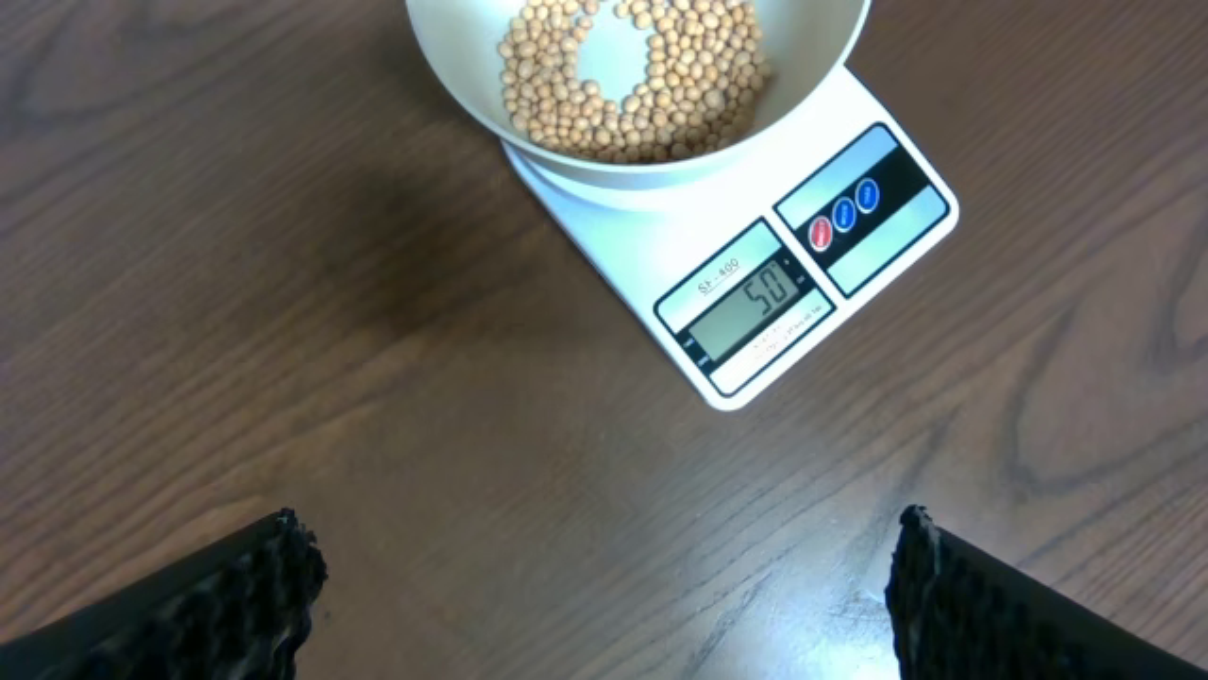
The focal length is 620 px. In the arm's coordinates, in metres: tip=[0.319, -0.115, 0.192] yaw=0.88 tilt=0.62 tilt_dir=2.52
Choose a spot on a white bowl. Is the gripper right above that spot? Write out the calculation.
White bowl: pixel (806, 29)
Spot straight below the gripper: (626, 477)
Error right in the picture ≈ 0.073 m
Error up in the picture ≈ 0.181 m
Picture right, in the arm's axes = (cos(yaw), sin(yaw)) = (cos(0.88), sin(0.88)) = (0.637, 0.771)
Picture up, in the arm's axes = (-sin(yaw), cos(yaw)) = (-0.771, 0.637)
Move = error right * picture right + error up * picture up = 0.073 * (0.637, 0.771) + 0.181 * (-0.771, 0.637) = (-0.093, 0.172) m
New position = tip + move = (0.319, -0.115) + (-0.093, 0.172) = (0.226, 0.057) m
Distance to move = sqrt((-0.093)^2 + 0.172^2) = 0.196 m
Lined up (within 0.02 m)? 0.196 >= 0.02, so no
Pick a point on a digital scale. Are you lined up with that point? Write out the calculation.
Digital scale: pixel (744, 255)
Spot straight below the gripper: (626, 477)
Error right in the picture ≈ 0.055 m
Error up in the picture ≈ 0.103 m
Picture right, in the arm's axes = (cos(yaw), sin(yaw)) = (cos(0.88), sin(0.88)) = (0.637, 0.771)
Picture up, in the arm's axes = (-sin(yaw), cos(yaw)) = (-0.771, 0.637)
Move = error right * picture right + error up * picture up = 0.055 * (0.637, 0.771) + 0.103 * (-0.771, 0.637) = (-0.044, 0.108) m
New position = tip + move = (0.319, -0.115) + (-0.044, 0.108) = (0.275, -0.007) m
Distance to move = sqrt((-0.044)^2 + 0.108^2) = 0.117 m
Lined up (within 0.02 m)? 0.117 >= 0.02, so no
